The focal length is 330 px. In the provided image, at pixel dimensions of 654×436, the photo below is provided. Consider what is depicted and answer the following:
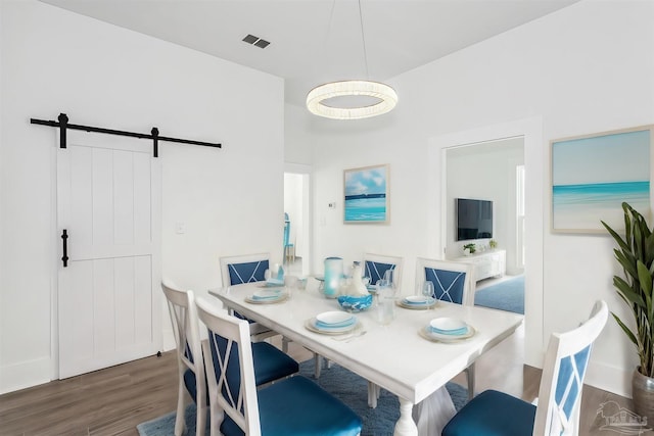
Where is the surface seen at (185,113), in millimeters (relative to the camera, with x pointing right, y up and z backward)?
(-1423, 1048, -3365)

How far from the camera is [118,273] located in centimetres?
296

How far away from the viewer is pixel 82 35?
9.20ft

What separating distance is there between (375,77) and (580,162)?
235 centimetres

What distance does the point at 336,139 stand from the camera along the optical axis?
16.0ft

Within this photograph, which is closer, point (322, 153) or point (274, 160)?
point (274, 160)

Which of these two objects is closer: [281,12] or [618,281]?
[618,281]

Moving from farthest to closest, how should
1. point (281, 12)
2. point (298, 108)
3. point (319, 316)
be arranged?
point (298, 108) → point (281, 12) → point (319, 316)

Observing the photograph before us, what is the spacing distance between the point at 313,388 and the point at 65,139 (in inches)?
107

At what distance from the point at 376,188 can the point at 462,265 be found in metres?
2.03

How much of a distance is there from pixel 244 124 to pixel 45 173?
187cm

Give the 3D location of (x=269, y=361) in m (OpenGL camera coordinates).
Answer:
(-0.33, -0.82, -1.90)

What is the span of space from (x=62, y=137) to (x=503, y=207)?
23.6 feet

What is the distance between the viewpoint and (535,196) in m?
2.82

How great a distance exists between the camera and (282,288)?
244cm

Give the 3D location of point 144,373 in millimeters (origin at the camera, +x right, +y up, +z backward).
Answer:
(-1516, -1291, -2781)

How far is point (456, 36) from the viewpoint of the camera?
10.2 feet

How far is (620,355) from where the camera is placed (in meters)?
2.40

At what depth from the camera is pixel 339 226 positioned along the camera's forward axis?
489cm

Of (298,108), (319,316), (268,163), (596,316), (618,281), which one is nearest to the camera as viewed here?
(596,316)

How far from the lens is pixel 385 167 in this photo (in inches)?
163

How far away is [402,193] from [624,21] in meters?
2.29
